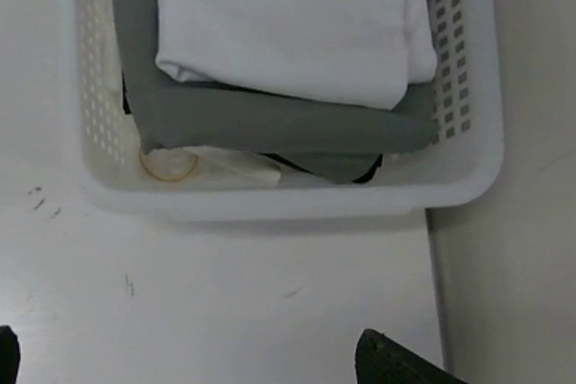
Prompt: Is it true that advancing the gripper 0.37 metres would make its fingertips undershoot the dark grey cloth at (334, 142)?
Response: no

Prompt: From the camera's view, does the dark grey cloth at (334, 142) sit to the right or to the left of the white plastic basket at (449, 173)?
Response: left

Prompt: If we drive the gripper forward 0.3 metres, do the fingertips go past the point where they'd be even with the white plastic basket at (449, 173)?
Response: yes

